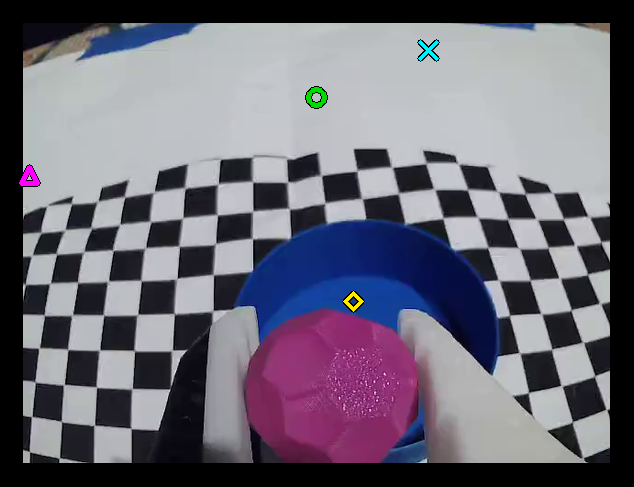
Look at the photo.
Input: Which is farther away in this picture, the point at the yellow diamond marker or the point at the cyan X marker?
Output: The point at the cyan X marker.
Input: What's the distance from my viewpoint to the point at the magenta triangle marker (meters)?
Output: 0.283 metres.
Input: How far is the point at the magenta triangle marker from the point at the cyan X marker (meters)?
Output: 0.322 metres.
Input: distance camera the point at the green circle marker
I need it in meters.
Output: 0.328 metres.
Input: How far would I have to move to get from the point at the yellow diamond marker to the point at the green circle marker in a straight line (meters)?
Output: 0.159 metres.
